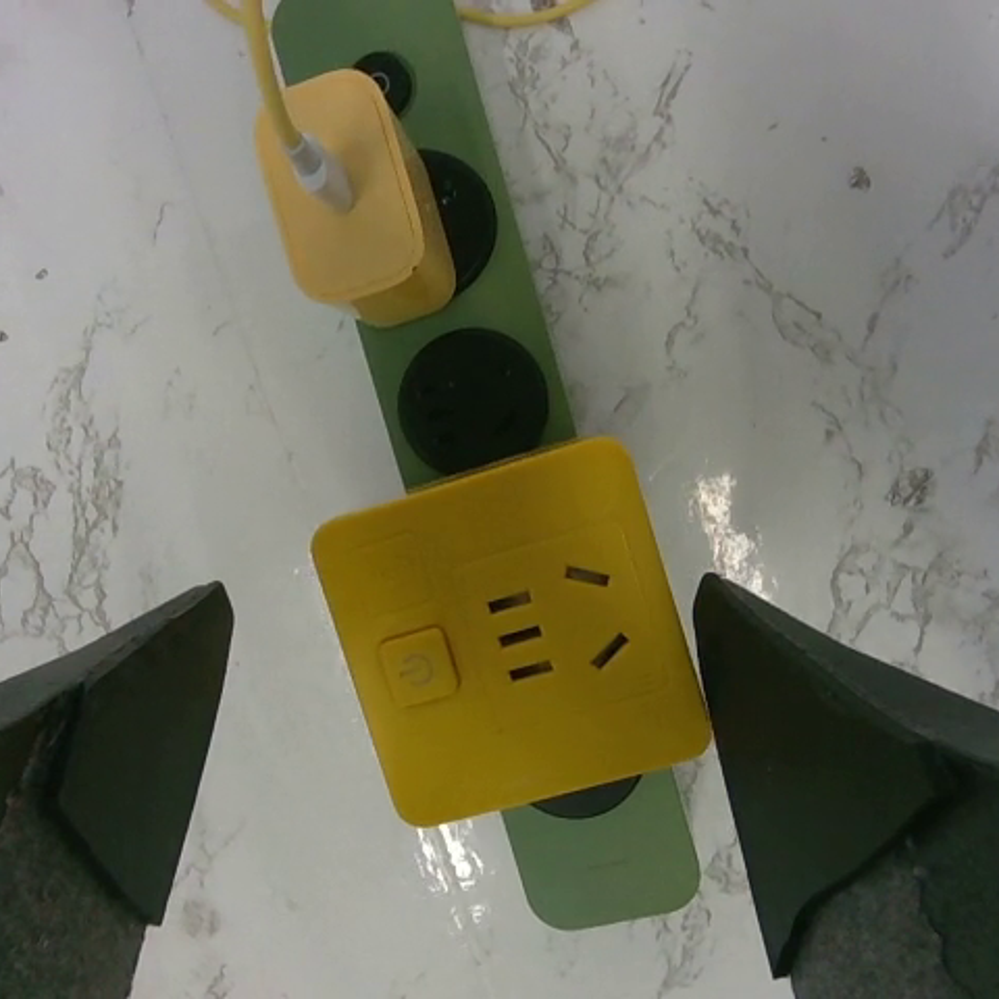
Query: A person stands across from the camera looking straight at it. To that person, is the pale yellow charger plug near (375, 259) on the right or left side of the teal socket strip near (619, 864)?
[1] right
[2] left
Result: [1]
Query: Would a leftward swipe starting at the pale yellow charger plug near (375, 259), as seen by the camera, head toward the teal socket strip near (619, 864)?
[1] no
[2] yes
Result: [1]
